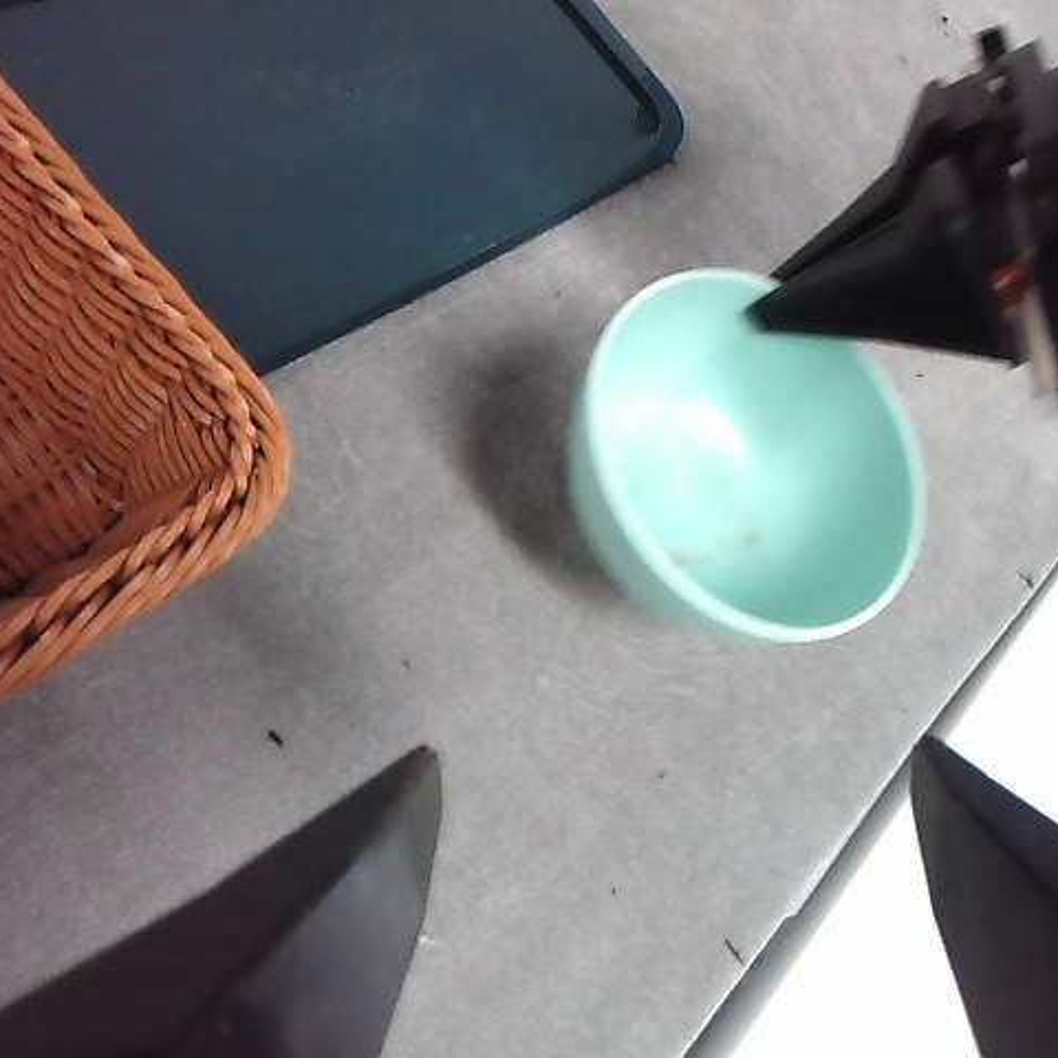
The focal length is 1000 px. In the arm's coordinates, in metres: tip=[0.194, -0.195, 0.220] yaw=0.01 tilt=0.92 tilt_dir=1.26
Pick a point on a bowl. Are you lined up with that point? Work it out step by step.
Bowl: pixel (748, 463)
Spot straight below the gripper: (412, 950)
Error right in the picture ~ 0.099 m
Error up in the picture ~ 0.170 m
Picture right, in the arm's axes = (cos(yaw), sin(yaw)) = (cos(0.01), sin(0.01)) = (1.000, 0.010)
Picture up, in the arm's axes = (-sin(yaw), cos(yaw)) = (-0.010, 1.000)
Move = error right * picture right + error up * picture up = 0.099 * (1.000, 0.010) + 0.170 * (-0.010, 1.000) = (0.097, 0.171) m
Goal = tip + move = (0.194, -0.195) + (0.097, 0.171) = (0.291, -0.024) m
Distance to move = sqrt(0.097**2 + 0.171**2) = 0.197 m
Lined up (within 0.02 m)? 0.197 >= 0.02, so no
